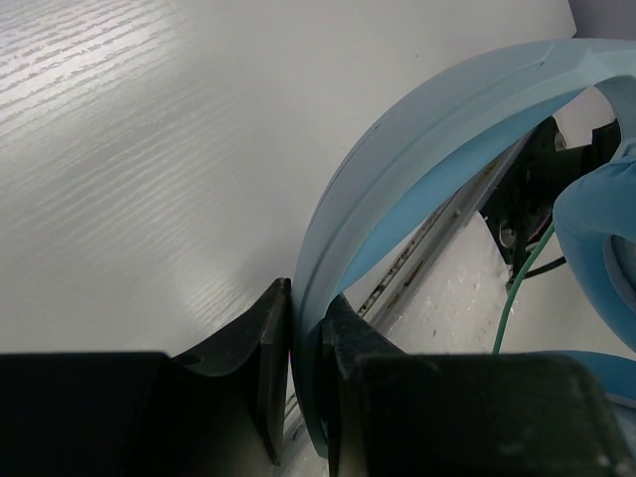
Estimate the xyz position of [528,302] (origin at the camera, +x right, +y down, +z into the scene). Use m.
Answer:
(0.226, 0.064, 0.420)

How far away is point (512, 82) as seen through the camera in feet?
0.302

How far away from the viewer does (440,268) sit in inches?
13.02

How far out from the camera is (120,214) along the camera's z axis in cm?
18.7

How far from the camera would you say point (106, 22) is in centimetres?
18.6

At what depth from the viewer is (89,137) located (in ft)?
0.591

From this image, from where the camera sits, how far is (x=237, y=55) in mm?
226

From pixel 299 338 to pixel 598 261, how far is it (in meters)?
0.133

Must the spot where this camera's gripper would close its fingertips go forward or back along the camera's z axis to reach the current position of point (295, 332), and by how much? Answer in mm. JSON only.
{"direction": "back", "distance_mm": 38}

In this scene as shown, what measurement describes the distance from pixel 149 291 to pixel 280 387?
0.372ft

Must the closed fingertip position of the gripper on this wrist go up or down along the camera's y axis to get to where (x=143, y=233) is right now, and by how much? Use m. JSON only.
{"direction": "up", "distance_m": 0.022}

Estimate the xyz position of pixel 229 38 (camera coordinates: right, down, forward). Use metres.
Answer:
(-0.053, -0.119, 0.224)

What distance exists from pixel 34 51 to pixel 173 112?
0.201 ft

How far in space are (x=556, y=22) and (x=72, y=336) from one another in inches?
24.46

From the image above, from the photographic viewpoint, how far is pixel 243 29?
0.753 feet

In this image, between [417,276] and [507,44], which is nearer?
[417,276]

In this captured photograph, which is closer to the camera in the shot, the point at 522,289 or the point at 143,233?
the point at 143,233

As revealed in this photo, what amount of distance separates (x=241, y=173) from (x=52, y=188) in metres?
0.093

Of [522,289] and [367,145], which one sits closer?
[367,145]

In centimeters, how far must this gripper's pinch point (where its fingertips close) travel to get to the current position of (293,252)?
9.7

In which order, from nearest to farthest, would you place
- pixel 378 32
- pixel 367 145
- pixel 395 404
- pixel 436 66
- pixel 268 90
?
pixel 395 404 → pixel 367 145 → pixel 268 90 → pixel 378 32 → pixel 436 66

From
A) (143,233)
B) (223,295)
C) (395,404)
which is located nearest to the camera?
(395,404)

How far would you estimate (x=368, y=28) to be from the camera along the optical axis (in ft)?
0.954

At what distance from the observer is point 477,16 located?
0.382 meters

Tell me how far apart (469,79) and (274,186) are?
0.155 m

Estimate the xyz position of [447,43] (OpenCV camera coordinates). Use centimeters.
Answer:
(11.5, -18.3, 35.1)

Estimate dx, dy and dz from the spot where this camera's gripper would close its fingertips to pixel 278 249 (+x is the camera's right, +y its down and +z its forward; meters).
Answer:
(-0.020, -0.013, 0.089)
